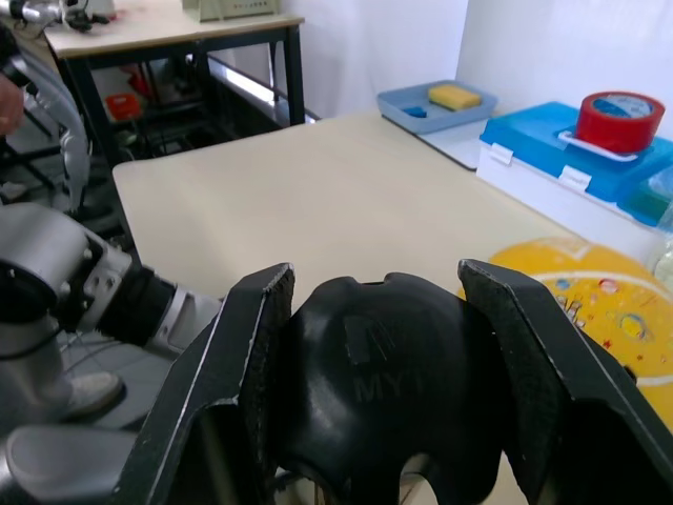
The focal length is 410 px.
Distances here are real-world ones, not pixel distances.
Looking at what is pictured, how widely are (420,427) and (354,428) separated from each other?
0.035ft

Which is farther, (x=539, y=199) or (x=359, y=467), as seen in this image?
(x=539, y=199)

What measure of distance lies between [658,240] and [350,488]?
0.570 meters

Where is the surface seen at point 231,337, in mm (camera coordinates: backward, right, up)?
(-68, -17, -15)

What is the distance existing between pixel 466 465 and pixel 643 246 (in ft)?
1.864

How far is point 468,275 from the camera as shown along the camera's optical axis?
9.4 cm

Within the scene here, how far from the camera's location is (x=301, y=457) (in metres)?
0.067

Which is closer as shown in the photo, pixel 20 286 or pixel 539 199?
pixel 20 286

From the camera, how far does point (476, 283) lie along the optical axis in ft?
0.295

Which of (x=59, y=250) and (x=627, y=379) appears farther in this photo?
(x=59, y=250)

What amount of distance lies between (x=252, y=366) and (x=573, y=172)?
60.2 centimetres

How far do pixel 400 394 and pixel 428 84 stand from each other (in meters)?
0.997

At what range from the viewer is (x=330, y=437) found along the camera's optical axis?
65 mm

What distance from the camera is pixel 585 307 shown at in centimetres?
26.8

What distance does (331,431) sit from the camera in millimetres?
65

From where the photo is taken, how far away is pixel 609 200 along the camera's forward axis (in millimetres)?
524

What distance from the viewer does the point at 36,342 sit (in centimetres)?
31.6

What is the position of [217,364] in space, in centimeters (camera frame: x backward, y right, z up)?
(-6.3, -1.8, -1.8)

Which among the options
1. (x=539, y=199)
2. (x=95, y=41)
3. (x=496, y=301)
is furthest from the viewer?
(x=95, y=41)

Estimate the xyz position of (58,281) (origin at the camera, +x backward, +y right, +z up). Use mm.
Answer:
(-281, -191, -23)

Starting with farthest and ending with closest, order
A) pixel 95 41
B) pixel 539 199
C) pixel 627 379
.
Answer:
pixel 95 41, pixel 539 199, pixel 627 379

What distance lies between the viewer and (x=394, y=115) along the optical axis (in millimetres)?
869

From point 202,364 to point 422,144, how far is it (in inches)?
31.39
